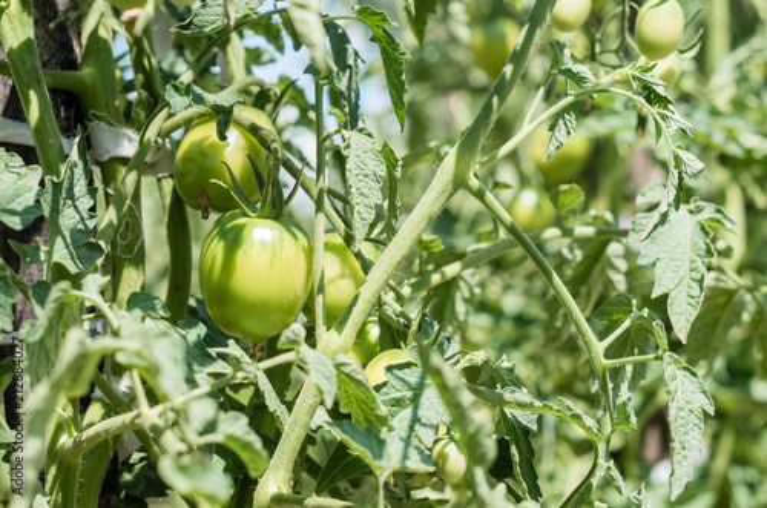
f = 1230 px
Tell me the width of the green stem at column 500, row 250 in the real world.
Answer: Roughly 0.3 inches.
Report the longest visible dimension of the serrated leaf at column 684, row 418.
Answer: Best guess, 2.7 inches.
would the unripe tomato at column 255, row 275 be more than 5 inches across
Answer yes or no.
Answer: no
Judging from the image, how far is the unripe tomato at column 255, row 275 from the thick stem at column 177, row 250?
Answer: It's about 5.7 inches.
Could you tell me the width of the thick stem at column 177, row 250?
Answer: 0.5 inches, roughly.
